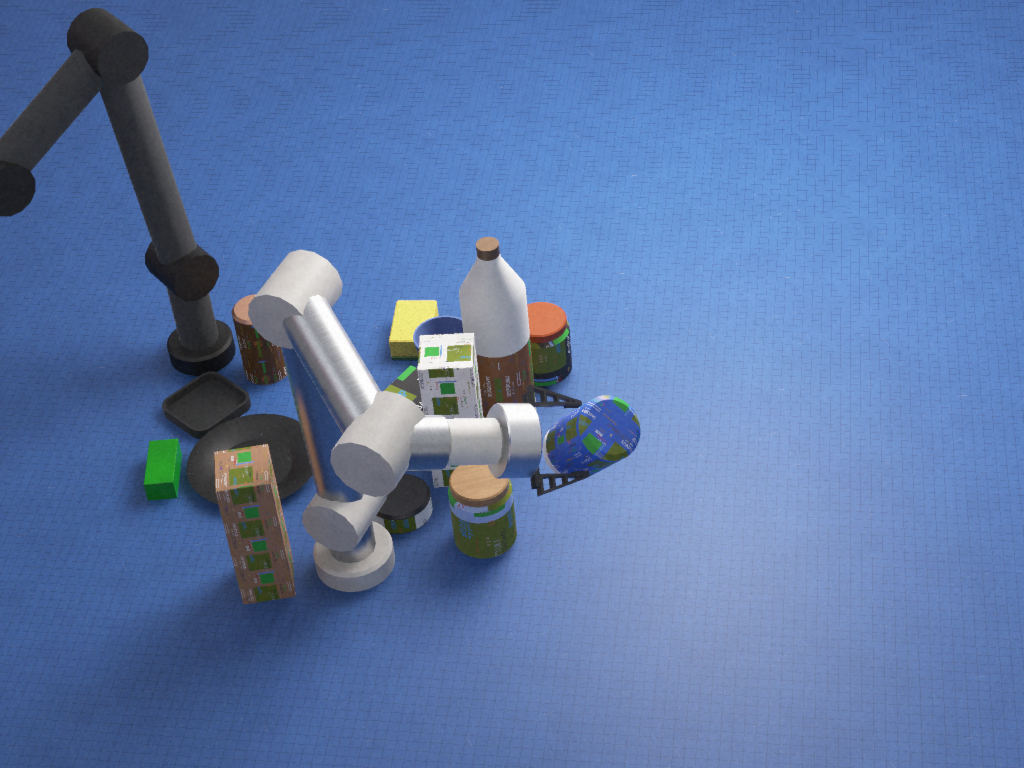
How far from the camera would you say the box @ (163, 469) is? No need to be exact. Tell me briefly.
2.6 m.

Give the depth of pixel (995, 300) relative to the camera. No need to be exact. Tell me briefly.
The depth is 2.8 m.

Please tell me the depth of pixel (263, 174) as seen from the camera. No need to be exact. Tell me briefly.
Maybe 3.2 m.

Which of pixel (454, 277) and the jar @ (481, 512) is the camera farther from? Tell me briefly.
My answer is pixel (454, 277).

